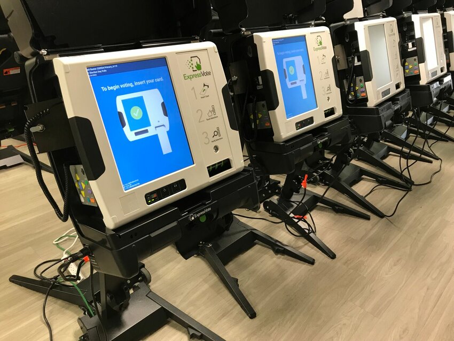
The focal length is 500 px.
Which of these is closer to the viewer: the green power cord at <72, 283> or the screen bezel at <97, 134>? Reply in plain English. The screen bezel is closest.
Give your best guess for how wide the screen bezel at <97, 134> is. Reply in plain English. The screen bezel at <97, 134>: about 369mm.
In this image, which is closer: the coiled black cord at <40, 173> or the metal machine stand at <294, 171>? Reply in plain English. It looks like the coiled black cord is nearer.
